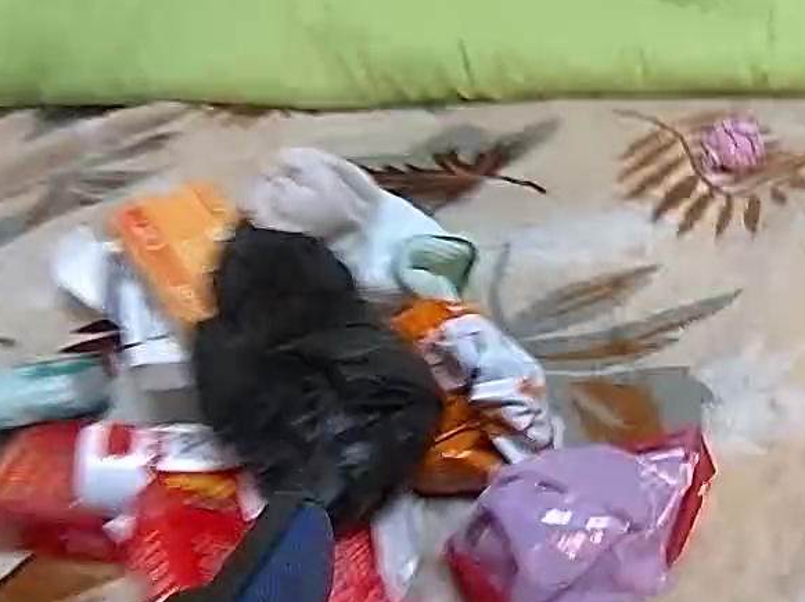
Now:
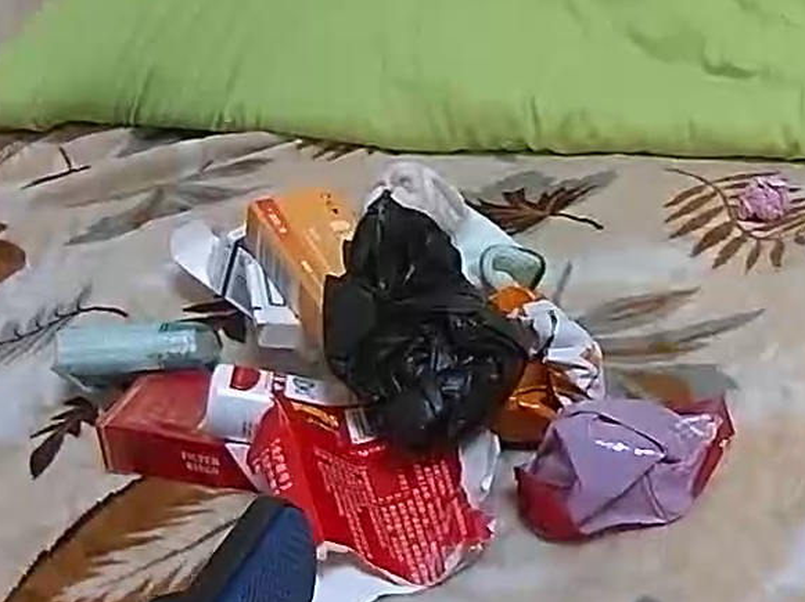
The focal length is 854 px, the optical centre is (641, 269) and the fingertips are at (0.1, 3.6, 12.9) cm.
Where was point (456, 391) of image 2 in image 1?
[357, 462]
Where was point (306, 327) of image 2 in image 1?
[189, 368]
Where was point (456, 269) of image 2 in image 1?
[351, 290]
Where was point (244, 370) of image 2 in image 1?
[122, 429]
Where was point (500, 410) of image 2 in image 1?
[421, 466]
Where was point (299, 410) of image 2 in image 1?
[179, 486]
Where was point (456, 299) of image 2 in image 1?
[349, 337]
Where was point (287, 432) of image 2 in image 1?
[162, 523]
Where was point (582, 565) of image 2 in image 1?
out of view
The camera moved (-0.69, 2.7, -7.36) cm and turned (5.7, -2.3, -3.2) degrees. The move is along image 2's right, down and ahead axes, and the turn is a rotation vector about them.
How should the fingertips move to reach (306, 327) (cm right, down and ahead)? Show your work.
Same point in image 1: (189, 368)
Lens distortion: significant, but it mostly cancels in the depth
Corrected for the turn = (189, 368) rotated by (-5.7, 2.3, 3.2) degrees = (219, 428)
Disparity in y = 428 - 327 = 101 px
Pixels from centre = 428 - 269 = 159 px
Depth = (focal length × move down - pixels from centre × move ahead) / disparity = (854 × 2.7 - 159 × (-7.36)) / 101 = (2305.8 - (-1170.24)) / 101 = 3476.04 / 101 = 34.4 cm
Right of the camera ≈ -14.3 cm
Down from the camera ≈ 2.5 cm
Offset = (right, down, depth) - fingertips = (-14.3, 2.5, 34.4) - (0.1, 3.6, 12.9) = (-14.4, -1.1, 21.5) cm
If I closed now, would that point be between the fingertips? no
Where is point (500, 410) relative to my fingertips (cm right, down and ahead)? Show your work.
Same point in image 1: (421, 466)
Lens distortion: small
Corrected for the turn = (421, 466) rotated by (-5.7, 2.3, 3.2) degrees = (438, 543)
Disparity in y = 543 - 410 = 133 px
Pixels from centre = 543 - 269 = 274 px
Depth = (focal length × move down - pixels from centre × move ahead) / disparity = (854 × 2.7 - 274 × (-7.36)) / 133 = (2305.8 - (-2016.64)) / 133 = 4322.44 / 133 = 32.5 cm
Right of the camera ≈ -5.5 cm
Down from the camera ≈ 5.5 cm
Offset = (right, down, depth) - fingertips = (-5.5, 5.5, 32.5) - (0.1, 3.6, 12.9) = (-5.6, 1.9, 19.6) cm
If I closed now, would that point be between the fingertips? no
